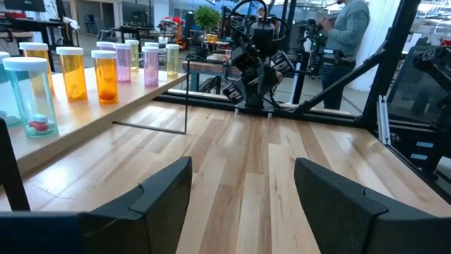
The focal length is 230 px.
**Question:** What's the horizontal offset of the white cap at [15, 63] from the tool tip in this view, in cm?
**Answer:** Left by 16.5 cm

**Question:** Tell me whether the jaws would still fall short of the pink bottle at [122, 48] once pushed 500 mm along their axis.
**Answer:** No

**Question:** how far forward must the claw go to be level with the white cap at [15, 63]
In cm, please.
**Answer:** Approx. 7.4 cm

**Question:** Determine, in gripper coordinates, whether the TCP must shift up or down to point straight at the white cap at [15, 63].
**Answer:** Up

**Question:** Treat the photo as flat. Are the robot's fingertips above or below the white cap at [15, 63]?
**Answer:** Below

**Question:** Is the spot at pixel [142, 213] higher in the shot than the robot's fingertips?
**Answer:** No

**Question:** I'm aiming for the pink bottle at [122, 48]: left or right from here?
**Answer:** Left

